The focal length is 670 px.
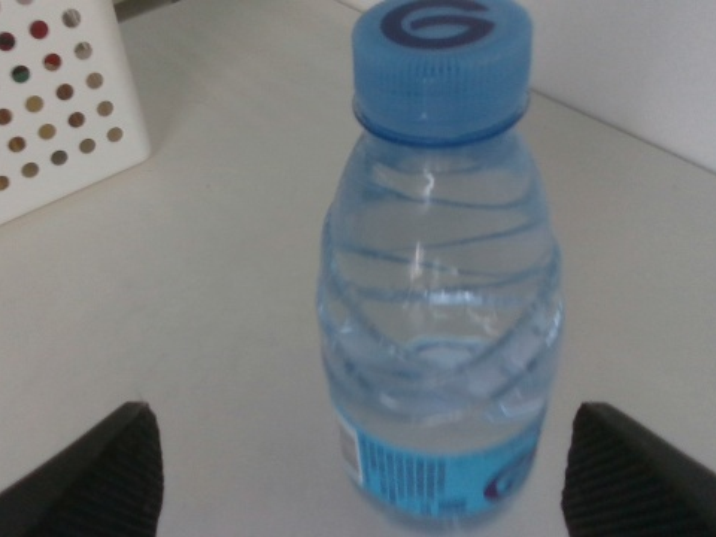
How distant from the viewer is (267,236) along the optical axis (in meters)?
0.33

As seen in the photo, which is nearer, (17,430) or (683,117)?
(17,430)

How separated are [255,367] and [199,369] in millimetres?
23

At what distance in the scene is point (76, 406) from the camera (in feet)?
0.86

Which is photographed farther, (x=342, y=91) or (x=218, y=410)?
(x=342, y=91)

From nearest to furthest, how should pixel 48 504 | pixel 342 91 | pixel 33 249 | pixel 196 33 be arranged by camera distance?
pixel 48 504 → pixel 33 249 → pixel 342 91 → pixel 196 33

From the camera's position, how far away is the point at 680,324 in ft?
0.90

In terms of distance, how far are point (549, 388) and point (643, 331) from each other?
1.91 inches

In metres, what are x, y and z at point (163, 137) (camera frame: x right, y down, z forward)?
(-0.117, -0.079, 0.401)

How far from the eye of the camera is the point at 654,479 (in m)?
0.09

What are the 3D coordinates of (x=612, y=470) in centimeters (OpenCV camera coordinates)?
(3.8, 3.0, 10.3)

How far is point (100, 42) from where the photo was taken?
31.8 centimetres

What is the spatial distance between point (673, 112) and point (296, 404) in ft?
0.78

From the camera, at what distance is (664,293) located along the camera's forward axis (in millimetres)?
286

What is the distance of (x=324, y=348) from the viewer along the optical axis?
275 millimetres

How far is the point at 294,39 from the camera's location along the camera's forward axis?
486 millimetres

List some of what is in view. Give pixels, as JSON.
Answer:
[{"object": "bottle", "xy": [442, 299]}]

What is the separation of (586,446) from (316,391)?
15.9 cm
